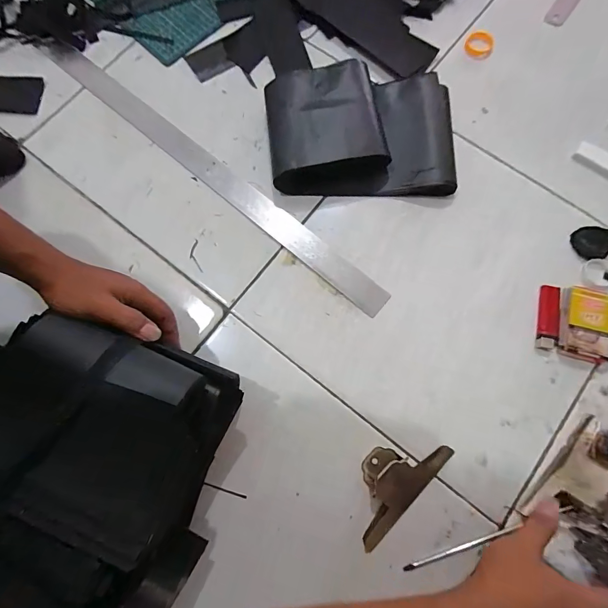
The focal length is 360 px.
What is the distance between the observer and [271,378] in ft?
1.427

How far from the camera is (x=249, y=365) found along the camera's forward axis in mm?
439

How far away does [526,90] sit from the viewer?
0.522 m

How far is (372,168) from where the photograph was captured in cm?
46.7

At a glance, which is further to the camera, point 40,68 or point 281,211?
point 40,68

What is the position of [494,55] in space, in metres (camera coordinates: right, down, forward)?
(0.292, -0.381, 0.545)

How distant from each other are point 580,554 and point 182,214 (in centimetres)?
62.1

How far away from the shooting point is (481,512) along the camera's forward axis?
39.7 cm

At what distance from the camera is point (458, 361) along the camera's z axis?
434 mm

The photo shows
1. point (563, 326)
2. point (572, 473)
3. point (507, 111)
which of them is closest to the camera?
point (572, 473)

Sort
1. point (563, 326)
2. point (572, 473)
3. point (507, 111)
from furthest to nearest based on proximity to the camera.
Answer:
point (507, 111), point (563, 326), point (572, 473)

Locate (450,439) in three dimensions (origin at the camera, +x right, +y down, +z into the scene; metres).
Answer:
(0.170, 0.156, 0.411)

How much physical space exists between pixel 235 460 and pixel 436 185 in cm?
43.0

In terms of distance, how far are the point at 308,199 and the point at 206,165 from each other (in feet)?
0.499

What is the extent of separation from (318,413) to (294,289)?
0.157m

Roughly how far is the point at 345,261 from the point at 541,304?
25.1cm

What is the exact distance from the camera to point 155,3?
1.873 feet

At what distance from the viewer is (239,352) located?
0.443 m

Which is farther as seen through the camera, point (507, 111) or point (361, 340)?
point (507, 111)

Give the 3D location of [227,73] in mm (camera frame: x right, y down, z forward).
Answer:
(-116, -351, 540)

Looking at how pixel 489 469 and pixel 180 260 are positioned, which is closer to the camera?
pixel 489 469

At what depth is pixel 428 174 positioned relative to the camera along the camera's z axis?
47.1 centimetres

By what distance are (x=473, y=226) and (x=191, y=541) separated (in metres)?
0.496
